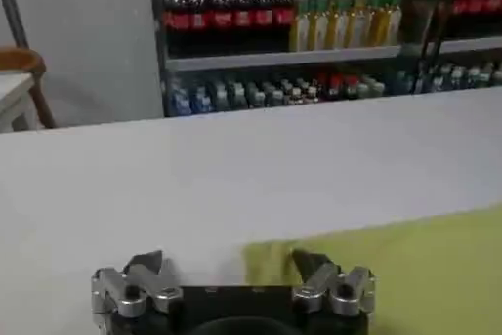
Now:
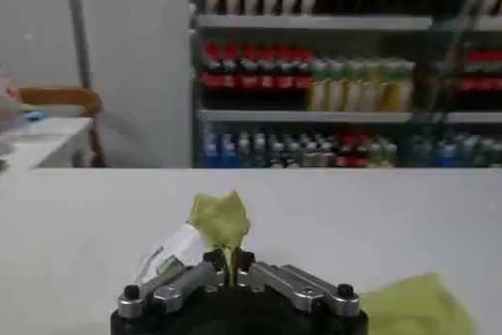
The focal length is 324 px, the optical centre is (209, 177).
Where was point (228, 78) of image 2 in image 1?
[197, 17]
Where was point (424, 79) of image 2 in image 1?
[413, 5]
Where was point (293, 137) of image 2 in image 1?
[274, 84]
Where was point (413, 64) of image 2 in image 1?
out of view
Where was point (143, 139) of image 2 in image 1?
[100, 105]
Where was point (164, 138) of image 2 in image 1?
[125, 102]
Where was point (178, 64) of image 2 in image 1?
[131, 12]
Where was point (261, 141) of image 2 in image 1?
[240, 91]
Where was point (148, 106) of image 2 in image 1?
[102, 66]
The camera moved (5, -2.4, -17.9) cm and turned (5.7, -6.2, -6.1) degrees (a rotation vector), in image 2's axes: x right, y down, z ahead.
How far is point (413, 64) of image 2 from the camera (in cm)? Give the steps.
Same point in image 1: out of view, so can't triangulate
Depth by eye ≈ 126.2 cm
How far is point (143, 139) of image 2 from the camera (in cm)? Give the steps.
Same point in image 1: (100, 105)
Lens distortion: small
With the camera's turn undone = (100, 105) rotated by (-5.7, 6.2, 6.1) degrees = (145, 131)
Shift in y = 131 - 139 = -8 px, too small to triangulate
Depth by eye ≈ 198.7 cm
